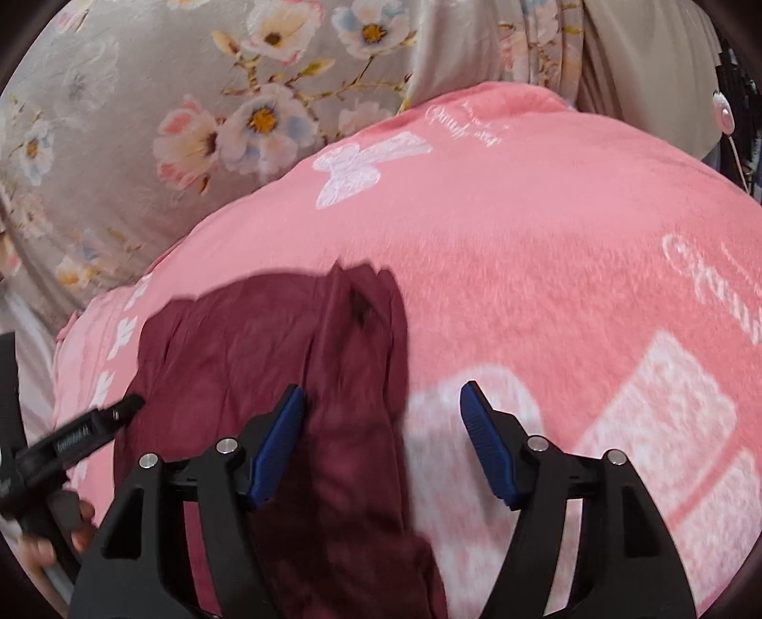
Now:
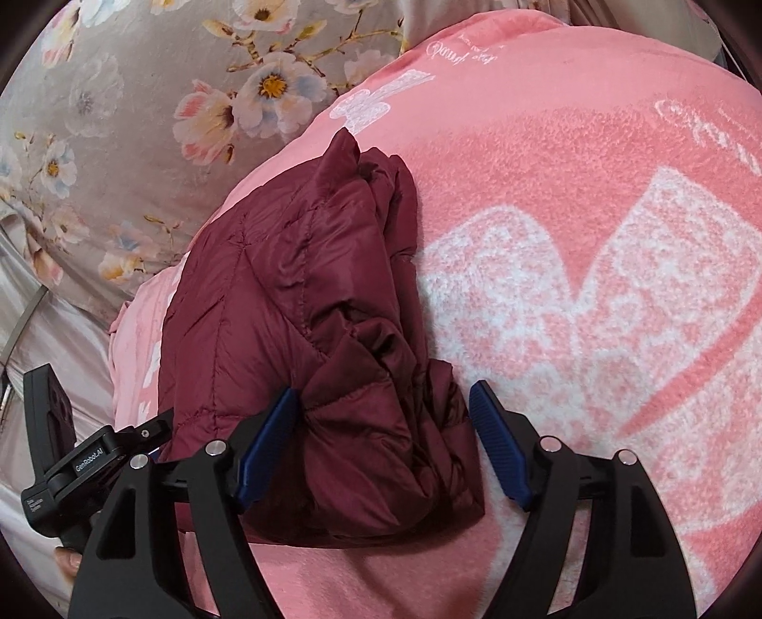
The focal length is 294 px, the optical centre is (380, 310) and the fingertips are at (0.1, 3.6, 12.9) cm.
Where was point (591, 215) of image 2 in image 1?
[584, 394]
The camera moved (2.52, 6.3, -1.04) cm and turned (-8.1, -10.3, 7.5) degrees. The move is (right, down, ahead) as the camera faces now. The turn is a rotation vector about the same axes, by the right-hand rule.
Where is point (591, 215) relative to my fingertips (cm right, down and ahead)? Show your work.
Same point in image 1: (584, 394)
Lens distortion: too large to triangulate
Depth ≈ 11.9 cm
Right of the camera ≈ 11.0 cm
Down from the camera ≈ -5.0 cm
Offset = (right, down, depth) - fingertips = (11.0, -5.0, 11.9) - (0.1, 3.6, 12.9) = (10.9, -8.6, -1.0) cm
If I closed now, would that point be between the fingertips? no
